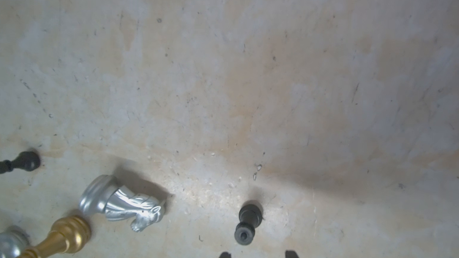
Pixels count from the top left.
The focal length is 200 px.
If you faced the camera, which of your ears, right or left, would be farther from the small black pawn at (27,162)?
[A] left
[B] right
[A] left
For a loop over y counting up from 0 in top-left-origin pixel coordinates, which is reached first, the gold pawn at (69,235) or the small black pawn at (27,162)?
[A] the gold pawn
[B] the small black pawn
[B] the small black pawn
